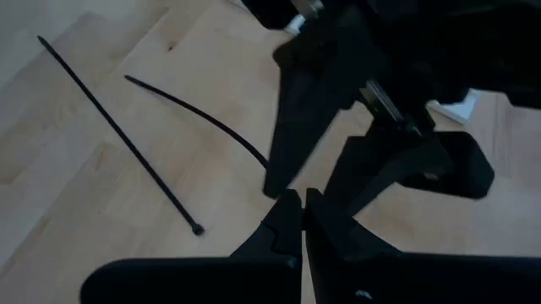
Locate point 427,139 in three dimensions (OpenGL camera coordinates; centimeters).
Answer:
(8.3, 0.7, -14.6)

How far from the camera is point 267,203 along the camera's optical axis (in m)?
0.249

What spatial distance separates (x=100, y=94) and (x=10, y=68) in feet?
0.343

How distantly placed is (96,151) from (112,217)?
0.069 metres

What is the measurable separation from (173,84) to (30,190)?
0.534 ft

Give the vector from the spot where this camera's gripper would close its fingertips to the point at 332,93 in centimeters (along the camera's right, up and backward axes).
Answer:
(1.6, 4.5, -1.5)

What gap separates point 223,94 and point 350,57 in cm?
20.0

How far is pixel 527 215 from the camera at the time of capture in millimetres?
261

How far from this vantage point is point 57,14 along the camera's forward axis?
1.088ft

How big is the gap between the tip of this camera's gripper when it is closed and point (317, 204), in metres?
0.023

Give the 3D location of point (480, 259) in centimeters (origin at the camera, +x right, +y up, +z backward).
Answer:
(2.7, -1.4, -3.6)

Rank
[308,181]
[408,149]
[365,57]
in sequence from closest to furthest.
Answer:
1. [365,57]
2. [408,149]
3. [308,181]

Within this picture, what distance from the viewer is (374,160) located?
0.155 metres

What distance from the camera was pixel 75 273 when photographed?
0.214 meters

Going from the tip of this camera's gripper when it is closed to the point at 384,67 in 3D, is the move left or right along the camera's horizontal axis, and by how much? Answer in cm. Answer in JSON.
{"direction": "right", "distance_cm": 4.1}

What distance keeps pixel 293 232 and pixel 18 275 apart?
0.845ft

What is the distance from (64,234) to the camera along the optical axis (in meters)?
0.226

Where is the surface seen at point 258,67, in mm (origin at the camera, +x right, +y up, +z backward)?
(-17, 99, -317)

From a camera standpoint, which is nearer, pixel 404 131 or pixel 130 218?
pixel 404 131

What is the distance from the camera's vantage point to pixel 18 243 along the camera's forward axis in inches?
8.67

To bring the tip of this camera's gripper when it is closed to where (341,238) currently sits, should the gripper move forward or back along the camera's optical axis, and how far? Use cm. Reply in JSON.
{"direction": "back", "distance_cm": 4.3}

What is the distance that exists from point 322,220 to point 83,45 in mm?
363

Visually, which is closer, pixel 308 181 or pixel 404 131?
pixel 404 131

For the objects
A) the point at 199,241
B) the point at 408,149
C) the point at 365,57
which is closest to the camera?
the point at 365,57

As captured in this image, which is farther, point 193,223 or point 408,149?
point 193,223

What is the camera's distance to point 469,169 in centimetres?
15.9

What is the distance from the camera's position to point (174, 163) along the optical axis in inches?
10.23
